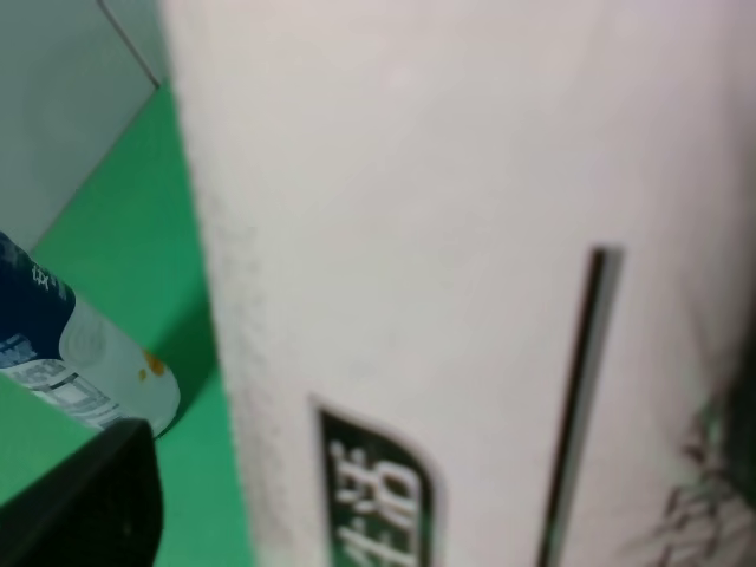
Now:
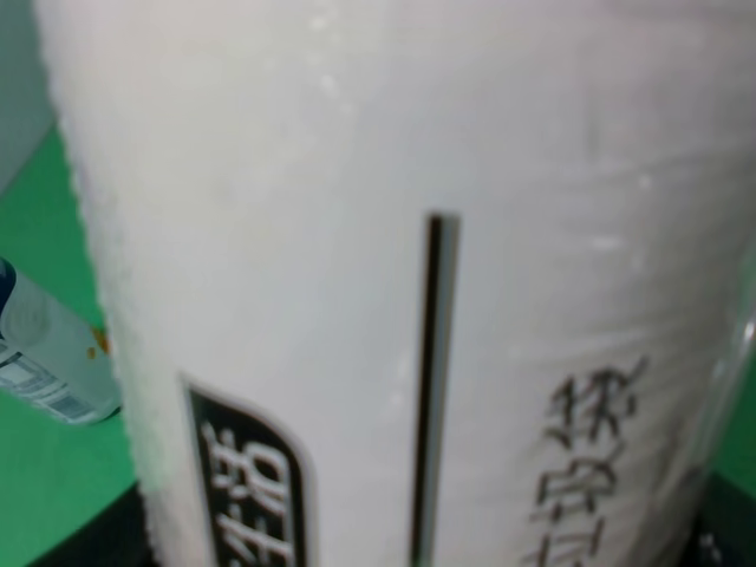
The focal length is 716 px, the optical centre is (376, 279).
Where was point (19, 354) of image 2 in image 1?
[75, 375]
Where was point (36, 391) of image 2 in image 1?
[88, 411]
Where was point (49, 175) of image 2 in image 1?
[104, 199]
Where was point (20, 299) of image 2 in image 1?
[79, 322]
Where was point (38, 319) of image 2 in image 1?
[94, 341]
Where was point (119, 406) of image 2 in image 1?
[167, 428]
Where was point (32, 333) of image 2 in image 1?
[88, 355]
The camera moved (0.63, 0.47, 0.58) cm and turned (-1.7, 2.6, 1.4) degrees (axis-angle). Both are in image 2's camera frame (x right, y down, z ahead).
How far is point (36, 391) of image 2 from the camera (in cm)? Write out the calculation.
Match in image 1: (88, 411)
Lens distortion: small
With the camera's turn undone = (88, 411) rotated by (1.7, -2.6, -1.4) degrees = (54, 399)
Parallax in x = 54 − 36 = 18 px
Pixels from centre = 54 − 376 = -322 px
Depth = (focal length × move right − pixels from centre × move ahead) ÷ parallax = (716 × 0.63 − (-322) × 0.58) ÷ 18 = (451.08 − (-186.76)) ÷ 18 = 637.84 ÷ 18 = 35.4 cm
